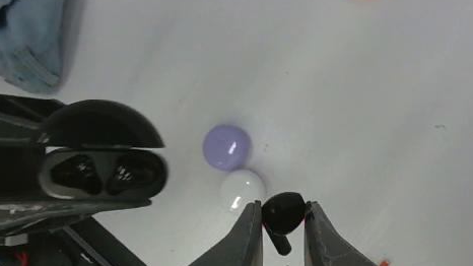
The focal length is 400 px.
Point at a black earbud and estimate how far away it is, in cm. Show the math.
Pixel: (284, 209)
Opposite edges: (262, 212), (297, 227)
Apparent size = sqrt((297 - 262)^2 + (227 - 212)^2) = 38 px
Actual size: about 1.4 cm
Distance from the camera = focal length * actual size / apparent size = 400 * 1.4 / 38 = 14.7 cm
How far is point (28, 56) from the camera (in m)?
0.447
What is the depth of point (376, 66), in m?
0.406
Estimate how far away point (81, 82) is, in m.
0.484
